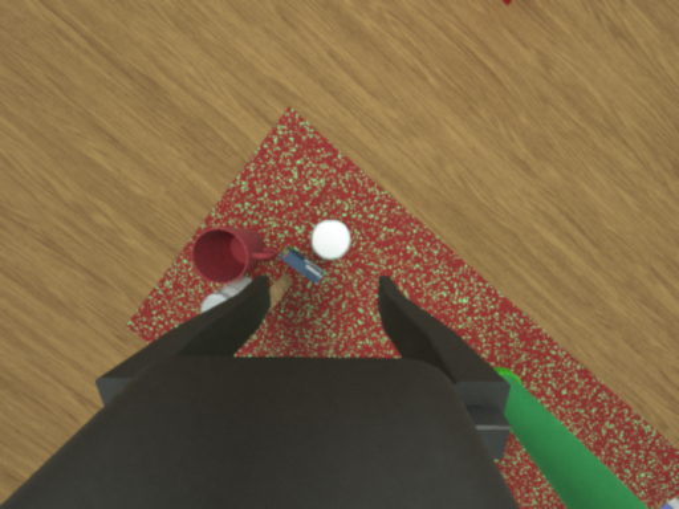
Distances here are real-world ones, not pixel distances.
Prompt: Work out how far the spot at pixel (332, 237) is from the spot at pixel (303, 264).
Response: Approx. 114 mm

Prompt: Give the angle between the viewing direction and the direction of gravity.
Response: Approx. 9°

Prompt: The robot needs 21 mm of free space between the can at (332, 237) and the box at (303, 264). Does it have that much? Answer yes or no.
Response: Yes

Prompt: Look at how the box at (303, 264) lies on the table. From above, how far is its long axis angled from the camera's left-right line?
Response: Approx. 37°

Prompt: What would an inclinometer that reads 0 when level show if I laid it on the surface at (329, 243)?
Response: Approx. 0°

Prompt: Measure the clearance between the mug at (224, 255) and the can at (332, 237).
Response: Approx. 78 mm

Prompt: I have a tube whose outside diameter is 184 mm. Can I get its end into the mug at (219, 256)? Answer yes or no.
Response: No

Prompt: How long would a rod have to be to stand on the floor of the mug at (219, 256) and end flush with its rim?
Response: Approx. 120 mm

